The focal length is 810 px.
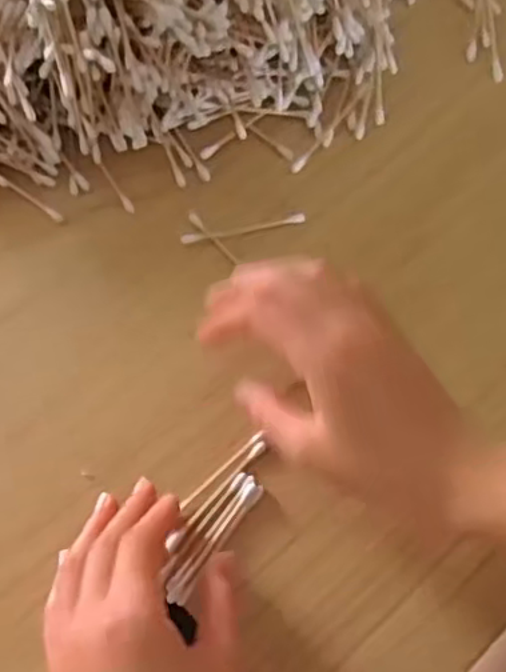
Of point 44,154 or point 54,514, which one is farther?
point 44,154

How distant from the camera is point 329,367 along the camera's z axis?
348 millimetres

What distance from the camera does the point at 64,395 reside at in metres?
0.44

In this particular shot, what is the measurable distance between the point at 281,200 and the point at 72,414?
0.17 m

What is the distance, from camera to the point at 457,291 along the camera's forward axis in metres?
0.46

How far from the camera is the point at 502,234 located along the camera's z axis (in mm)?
474

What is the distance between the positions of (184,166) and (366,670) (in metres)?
0.30

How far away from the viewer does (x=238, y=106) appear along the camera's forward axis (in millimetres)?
493

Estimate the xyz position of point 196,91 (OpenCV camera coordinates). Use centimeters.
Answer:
(-3.3, -14.2, 48.8)

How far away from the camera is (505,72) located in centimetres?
51.6

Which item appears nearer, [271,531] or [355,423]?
[355,423]

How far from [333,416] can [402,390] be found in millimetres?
32

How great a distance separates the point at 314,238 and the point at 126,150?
12.2 cm

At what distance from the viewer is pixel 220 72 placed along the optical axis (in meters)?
0.49

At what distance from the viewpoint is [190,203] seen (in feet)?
1.57

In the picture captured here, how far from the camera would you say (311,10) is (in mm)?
487

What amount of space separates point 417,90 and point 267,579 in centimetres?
30.8

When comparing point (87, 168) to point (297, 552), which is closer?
point (297, 552)

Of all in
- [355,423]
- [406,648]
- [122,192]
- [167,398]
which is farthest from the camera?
[122,192]

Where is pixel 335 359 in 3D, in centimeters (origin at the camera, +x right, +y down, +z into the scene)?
(3.5, 1.0, 35.0)

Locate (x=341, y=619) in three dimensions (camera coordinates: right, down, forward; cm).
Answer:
(4.3, 13.8, 38.8)

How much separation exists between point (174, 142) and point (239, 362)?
0.17 metres

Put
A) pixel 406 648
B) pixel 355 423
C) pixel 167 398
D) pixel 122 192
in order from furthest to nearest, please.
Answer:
pixel 122 192
pixel 167 398
pixel 406 648
pixel 355 423
